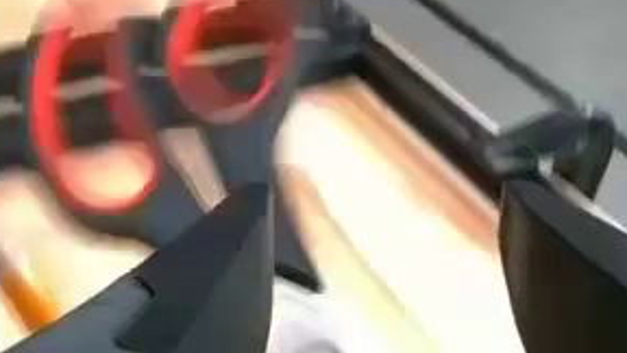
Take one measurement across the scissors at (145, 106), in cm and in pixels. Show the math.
Real size ≈ 12.8 cm
Edge pixels: (27, 106), (288, 106)
Size in the image = 288 - 27 = 261 px
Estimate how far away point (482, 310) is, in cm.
28.6
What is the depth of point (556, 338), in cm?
8.5
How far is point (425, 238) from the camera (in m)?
0.316
